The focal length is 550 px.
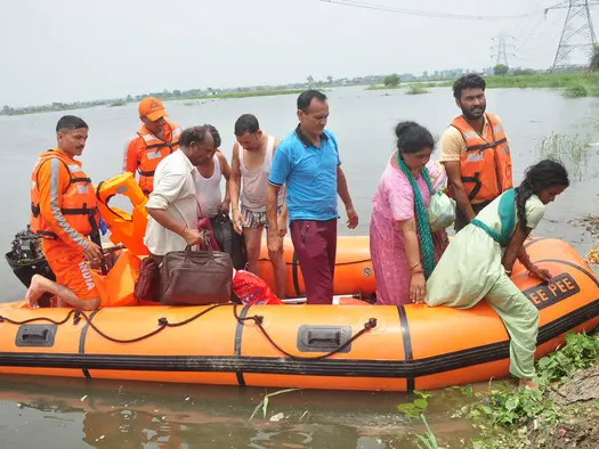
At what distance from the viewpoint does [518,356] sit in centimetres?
306

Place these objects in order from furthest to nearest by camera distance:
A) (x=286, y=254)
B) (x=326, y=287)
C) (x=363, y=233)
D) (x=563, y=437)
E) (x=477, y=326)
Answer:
(x=363, y=233), (x=286, y=254), (x=326, y=287), (x=477, y=326), (x=563, y=437)

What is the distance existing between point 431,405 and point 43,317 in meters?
2.64

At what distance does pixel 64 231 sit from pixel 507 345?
2.79 meters

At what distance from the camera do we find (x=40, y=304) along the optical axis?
13.6 feet

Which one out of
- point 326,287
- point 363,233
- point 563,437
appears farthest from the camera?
point 363,233

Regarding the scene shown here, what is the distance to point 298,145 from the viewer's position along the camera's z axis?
3379 millimetres

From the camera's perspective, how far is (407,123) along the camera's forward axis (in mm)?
3114

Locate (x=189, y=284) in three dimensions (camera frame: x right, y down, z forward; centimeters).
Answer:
(-70, 38, 350)

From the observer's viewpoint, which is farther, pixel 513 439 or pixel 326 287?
pixel 326 287

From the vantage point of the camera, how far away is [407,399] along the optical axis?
320 cm

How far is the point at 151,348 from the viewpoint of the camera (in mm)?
3480

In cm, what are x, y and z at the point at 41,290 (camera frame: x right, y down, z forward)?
(-184, 47, 390)

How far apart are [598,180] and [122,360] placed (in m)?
8.00

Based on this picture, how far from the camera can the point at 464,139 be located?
3.48m

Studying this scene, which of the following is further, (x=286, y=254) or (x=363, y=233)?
(x=363, y=233)

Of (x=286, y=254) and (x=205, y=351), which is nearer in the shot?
(x=205, y=351)

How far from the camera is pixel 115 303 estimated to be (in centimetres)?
391

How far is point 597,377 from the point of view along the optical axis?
2818 millimetres

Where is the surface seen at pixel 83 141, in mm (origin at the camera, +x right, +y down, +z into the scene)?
(-1429, -548, 3632)

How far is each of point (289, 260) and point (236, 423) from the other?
5.11ft

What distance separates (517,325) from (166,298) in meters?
2.18

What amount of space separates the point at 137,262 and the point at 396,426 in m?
2.19
